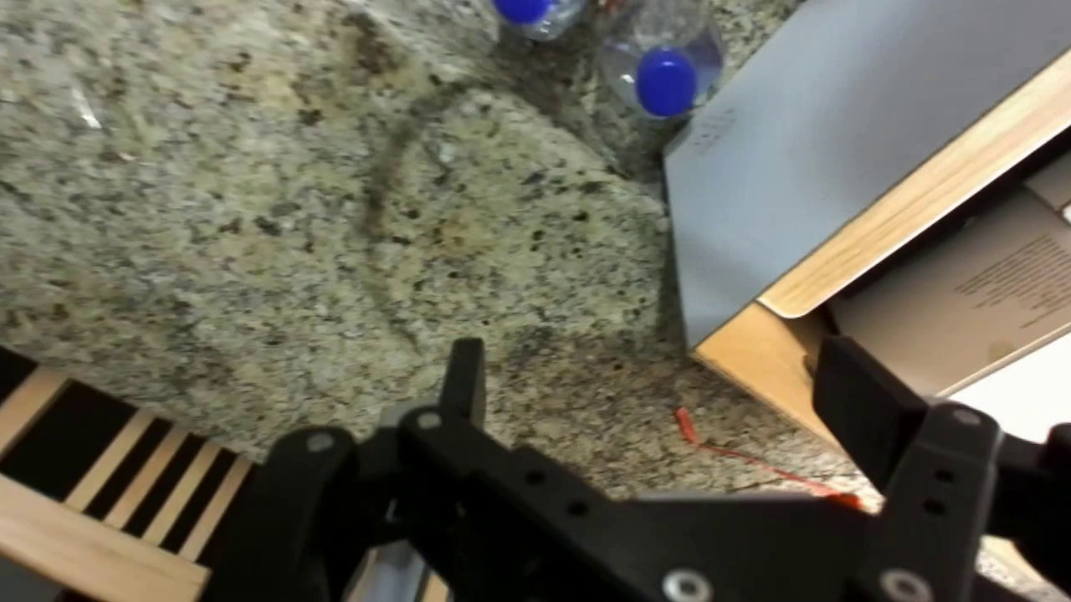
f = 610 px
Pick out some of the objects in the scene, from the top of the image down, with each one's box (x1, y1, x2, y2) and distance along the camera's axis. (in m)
- plastic bottle: [599, 0, 724, 119]; 0.304 m
- orange cord: [674, 406, 862, 509]; 0.549 m

